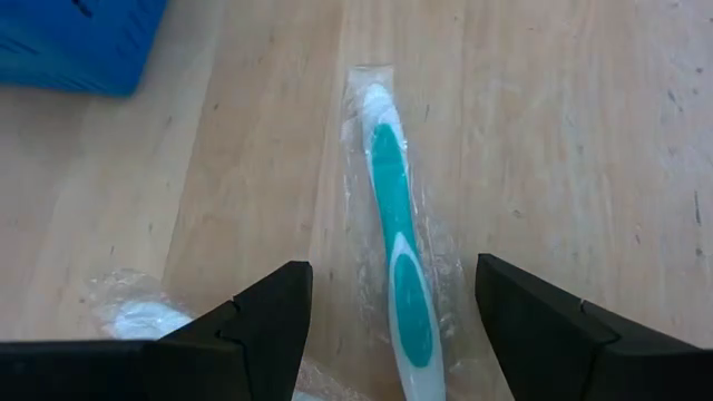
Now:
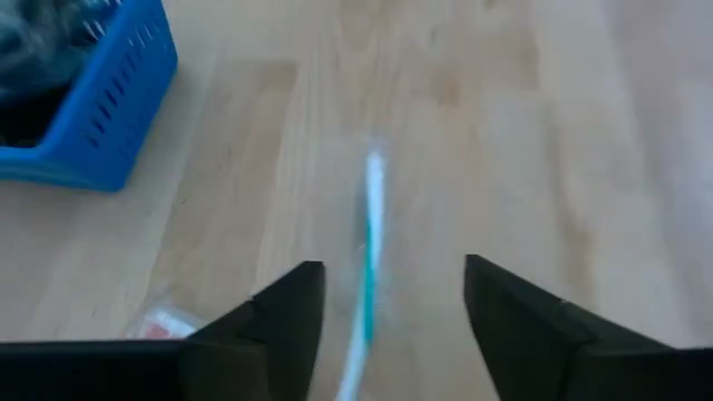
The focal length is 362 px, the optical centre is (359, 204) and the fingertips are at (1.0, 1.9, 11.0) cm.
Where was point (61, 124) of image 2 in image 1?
out of view
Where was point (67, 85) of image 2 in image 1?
out of view
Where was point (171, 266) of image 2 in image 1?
[205, 190]
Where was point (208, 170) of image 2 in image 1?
[246, 60]
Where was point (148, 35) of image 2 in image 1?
out of view
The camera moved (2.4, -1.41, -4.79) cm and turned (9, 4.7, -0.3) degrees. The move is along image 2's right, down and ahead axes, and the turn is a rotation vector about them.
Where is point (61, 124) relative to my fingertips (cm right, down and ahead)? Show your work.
Same point in image 1: out of view, so can't triangulate
Estimated depth ≈ 13.1 cm
Right of the camera ≈ -10.9 cm
Down from the camera ≈ -3.0 cm
Offset = (right, down, depth) − fingertips = (-10.9, -3.0, 13.1) − (1.0, 1.9, 11.0) = (-11.9, -4.9, 2.1) cm
Between the fingers? no
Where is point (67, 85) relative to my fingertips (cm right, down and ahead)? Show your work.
Same point in image 1: out of view, so can't triangulate
Estimated depth ≈ 15.6 cm
Right of the camera ≈ -12.8 cm
Down from the camera ≈ -5.2 cm
Offset = (right, down, depth) − fingertips = (-12.8, -5.2, 15.6) − (1.0, 1.9, 11.0) = (-13.8, -7.1, 4.6) cm
Between the fingers? no
